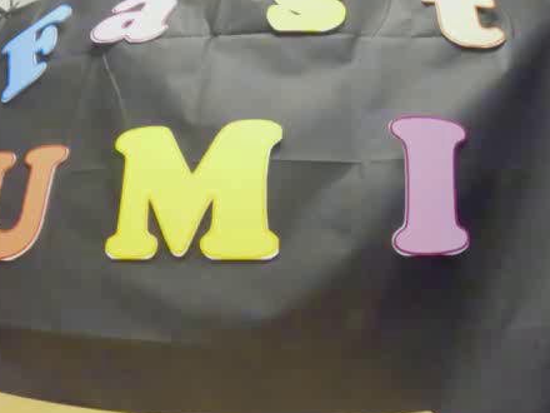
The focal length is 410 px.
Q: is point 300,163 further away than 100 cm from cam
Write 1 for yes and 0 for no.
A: 0
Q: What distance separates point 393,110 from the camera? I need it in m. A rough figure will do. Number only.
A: 0.79
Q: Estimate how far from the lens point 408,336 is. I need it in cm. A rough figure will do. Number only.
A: 67
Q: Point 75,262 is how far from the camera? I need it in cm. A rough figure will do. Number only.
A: 75
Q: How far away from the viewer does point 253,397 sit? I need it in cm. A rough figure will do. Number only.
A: 67
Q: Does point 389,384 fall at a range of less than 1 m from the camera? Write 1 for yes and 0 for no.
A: 1
